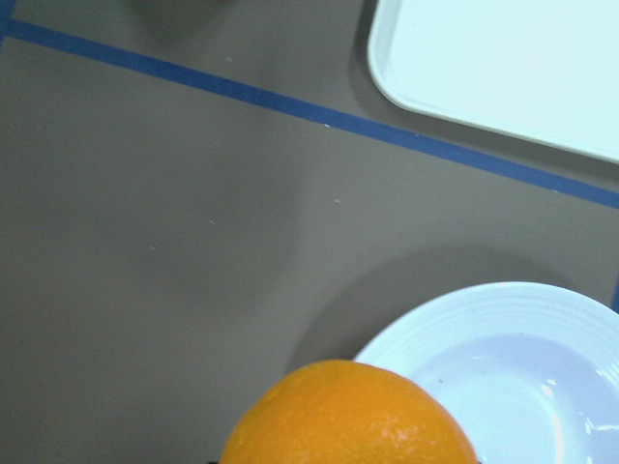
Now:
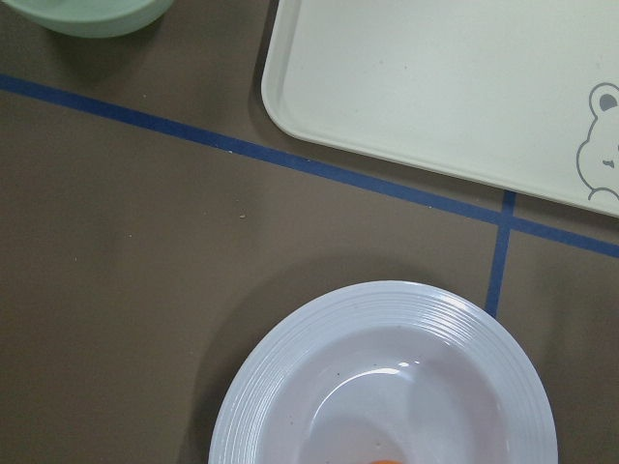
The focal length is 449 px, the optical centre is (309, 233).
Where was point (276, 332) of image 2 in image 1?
[384, 339]
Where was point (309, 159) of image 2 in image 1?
[415, 133]
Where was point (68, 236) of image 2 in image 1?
[147, 221]
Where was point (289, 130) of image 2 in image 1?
[398, 100]
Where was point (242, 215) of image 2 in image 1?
[338, 199]
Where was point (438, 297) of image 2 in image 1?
[573, 303]
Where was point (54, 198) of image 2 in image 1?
[131, 179]
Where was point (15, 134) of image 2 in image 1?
[86, 105]
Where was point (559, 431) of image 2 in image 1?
out of view
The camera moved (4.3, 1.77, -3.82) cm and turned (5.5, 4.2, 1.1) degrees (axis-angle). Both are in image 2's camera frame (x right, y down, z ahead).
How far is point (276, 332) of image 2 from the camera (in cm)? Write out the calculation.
Same point in image 1: (384, 339)
Lens distortion: small
With the camera's turn undone = (384, 339) rotated by (-5.5, -4.2, -1.1) degrees = (355, 383)
Parallax in x = 355 − 276 = 79 px
Pixels from centre = 355 − 309 = 46 px
Depth = (focal length × move right − pixels from centre × move ahead) / parallax = (449 × 4.3 − 46 × (-3.82)) / 79 = (1930.7 − (-175.72)) / 79 = 2106.42 / 79 = 26.7 cm
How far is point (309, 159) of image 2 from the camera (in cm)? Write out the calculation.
Same point in image 1: (415, 133)
Lens distortion: small
With the camera's turn undone = (415, 133) rotated by (-5.5, -4.2, -1.1) degrees = (378, 177)
Parallax in x = 378 − 309 = 69 px
Pixels from centre = 378 − 309 = 69 px
Depth = (focal length × move right − pixels from centre × move ahead) / parallax = (449 × 4.3 − 69 × (-3.82)) / 69 = (1930.7 − (-263.58)) / 69 = 2194.28 / 69 = 31.8 cm
